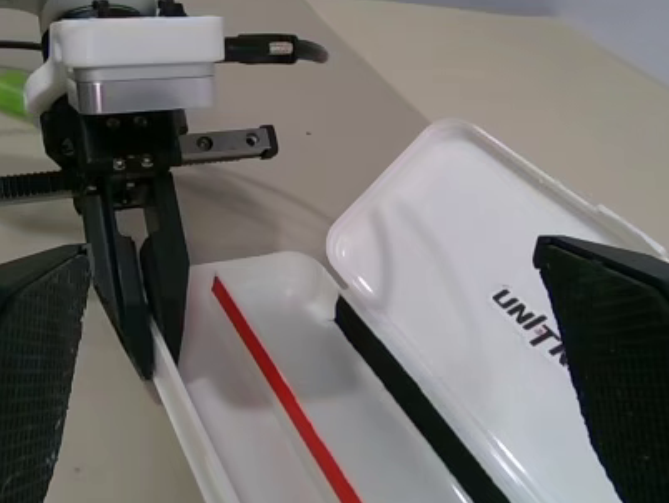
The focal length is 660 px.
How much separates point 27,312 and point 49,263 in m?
0.01

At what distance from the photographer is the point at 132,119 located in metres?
0.24

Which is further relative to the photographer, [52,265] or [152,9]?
[152,9]

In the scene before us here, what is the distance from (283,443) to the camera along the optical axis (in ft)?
0.79

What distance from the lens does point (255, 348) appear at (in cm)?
27.5

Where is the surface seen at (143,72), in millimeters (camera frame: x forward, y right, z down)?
(201, -60, -57)

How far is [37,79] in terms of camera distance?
23.0 centimetres

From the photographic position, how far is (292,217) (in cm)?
37.1

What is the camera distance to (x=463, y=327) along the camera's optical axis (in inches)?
10.35

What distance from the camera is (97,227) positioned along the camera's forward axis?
0.786 ft

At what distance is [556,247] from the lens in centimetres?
10.2

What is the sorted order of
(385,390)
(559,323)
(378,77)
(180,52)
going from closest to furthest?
(559,323), (180,52), (385,390), (378,77)

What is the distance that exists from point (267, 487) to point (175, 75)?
0.461ft

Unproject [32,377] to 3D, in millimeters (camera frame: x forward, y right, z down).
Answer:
(75, -36, 15)

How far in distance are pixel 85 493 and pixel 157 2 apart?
0.619 feet

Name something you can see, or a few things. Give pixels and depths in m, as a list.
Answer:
- light-green marker (9, 92): 0.358 m

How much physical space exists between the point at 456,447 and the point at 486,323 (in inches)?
1.85

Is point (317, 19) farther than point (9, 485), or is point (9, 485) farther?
point (317, 19)
